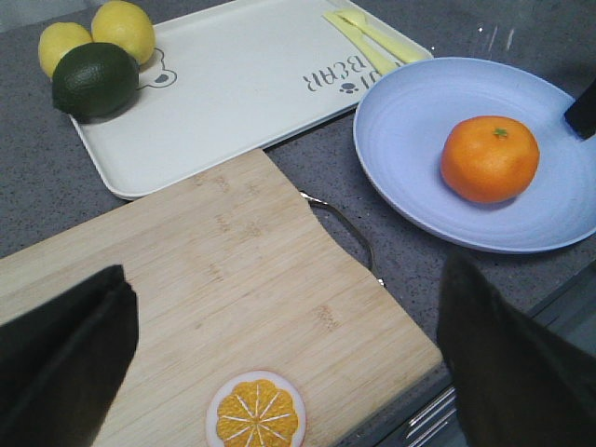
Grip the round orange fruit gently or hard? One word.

Gently

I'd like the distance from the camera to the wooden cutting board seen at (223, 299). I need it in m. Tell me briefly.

Maybe 0.322 m.

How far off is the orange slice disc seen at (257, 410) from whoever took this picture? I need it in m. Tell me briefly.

Depth: 0.271 m.

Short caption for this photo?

Fruit and boards on a speckled counter

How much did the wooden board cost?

Can't tell from the photo

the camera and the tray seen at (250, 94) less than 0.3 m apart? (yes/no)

No.

